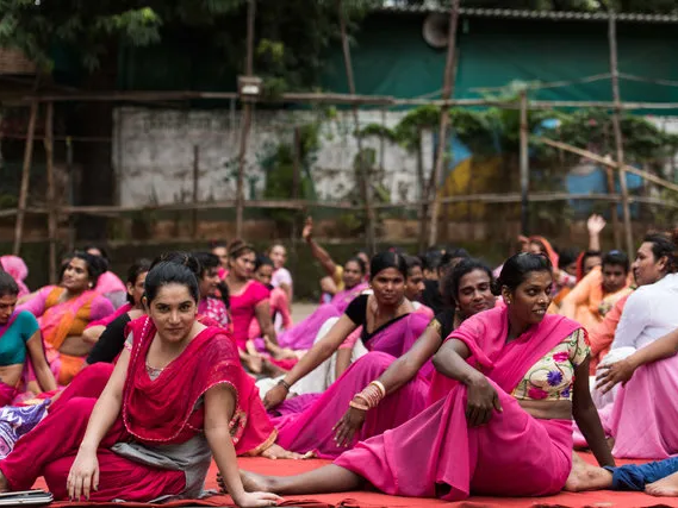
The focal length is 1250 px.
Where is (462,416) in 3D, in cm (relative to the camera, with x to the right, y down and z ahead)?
(54, 71, 544)

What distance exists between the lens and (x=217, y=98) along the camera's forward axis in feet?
59.1

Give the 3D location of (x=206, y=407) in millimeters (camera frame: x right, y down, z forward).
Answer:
(-558, 648, 5270)

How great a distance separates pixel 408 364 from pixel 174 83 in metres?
13.5

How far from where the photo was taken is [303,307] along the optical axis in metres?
17.4

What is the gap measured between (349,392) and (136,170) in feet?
37.6

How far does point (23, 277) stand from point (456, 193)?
25.6ft

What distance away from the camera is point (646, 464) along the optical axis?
237 inches

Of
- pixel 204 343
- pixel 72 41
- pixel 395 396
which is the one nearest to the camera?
pixel 204 343

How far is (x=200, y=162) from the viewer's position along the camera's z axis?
17.9 m

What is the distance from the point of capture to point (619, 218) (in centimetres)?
1836

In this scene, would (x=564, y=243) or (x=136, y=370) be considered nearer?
(x=136, y=370)

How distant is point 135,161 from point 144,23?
306cm

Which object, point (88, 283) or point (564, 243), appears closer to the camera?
point (88, 283)

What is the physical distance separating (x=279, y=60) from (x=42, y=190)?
370 centimetres

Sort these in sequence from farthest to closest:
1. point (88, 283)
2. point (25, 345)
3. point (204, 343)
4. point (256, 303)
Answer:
point (256, 303), point (88, 283), point (25, 345), point (204, 343)

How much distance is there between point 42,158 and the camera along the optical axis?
16599 millimetres

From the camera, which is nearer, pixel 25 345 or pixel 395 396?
pixel 395 396

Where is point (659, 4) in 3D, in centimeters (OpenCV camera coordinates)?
(546, -426, 2133)

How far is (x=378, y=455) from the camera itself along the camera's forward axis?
5.74m

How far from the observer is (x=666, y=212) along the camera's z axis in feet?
59.9

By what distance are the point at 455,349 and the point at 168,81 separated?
14192 millimetres

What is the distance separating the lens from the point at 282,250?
15277 millimetres
